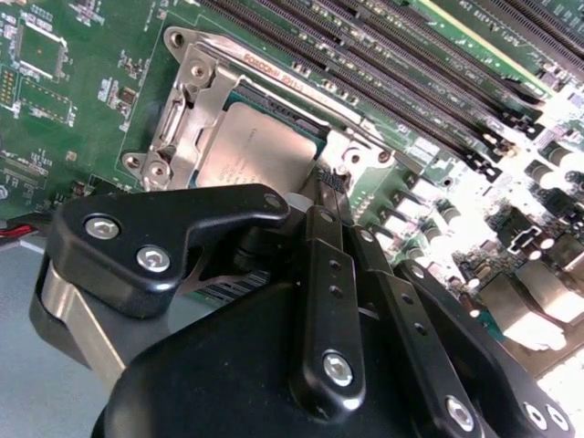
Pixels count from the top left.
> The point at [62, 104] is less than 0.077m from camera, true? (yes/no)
No.
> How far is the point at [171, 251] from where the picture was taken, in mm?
77mm.
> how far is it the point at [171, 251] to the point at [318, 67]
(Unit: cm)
9.4cm.
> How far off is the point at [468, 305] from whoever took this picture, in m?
0.186m.
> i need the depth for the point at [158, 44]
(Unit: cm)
13.5cm.
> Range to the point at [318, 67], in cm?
13.6cm.
